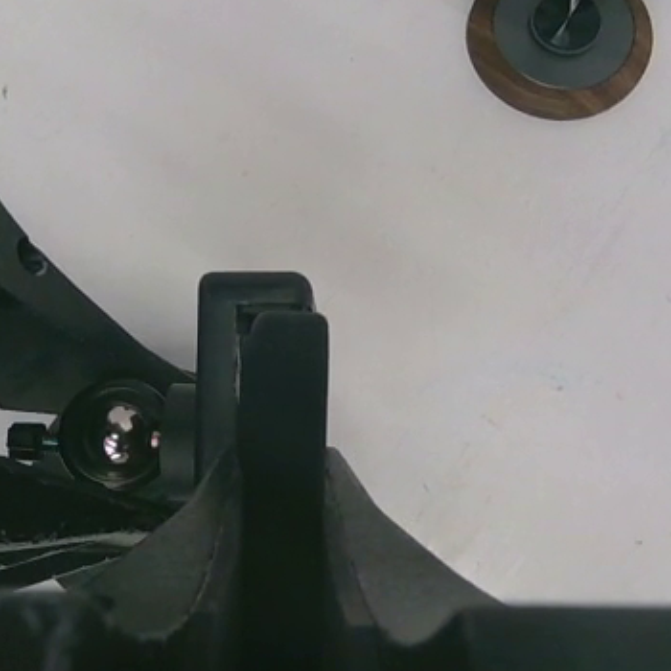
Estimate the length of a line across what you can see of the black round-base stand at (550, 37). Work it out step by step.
True size ~ 9.3 cm
Edge pixels: (470, 15), (647, 65)
Size in pixels = sqrt((647 - 470)**2 + (65 - 15)**2) = 184 px
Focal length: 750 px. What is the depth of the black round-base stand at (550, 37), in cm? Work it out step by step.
Depth = focal length * true size / size in pixels = 750 * 9.3 / 184 = 37.9 cm
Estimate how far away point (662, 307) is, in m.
0.36
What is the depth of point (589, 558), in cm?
33.5
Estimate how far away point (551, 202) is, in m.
0.37
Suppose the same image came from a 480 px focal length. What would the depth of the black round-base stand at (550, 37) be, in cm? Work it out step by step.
Depth = focal length * true size / size in pixels = 480 * 9.3 / 184 = 24.3 cm
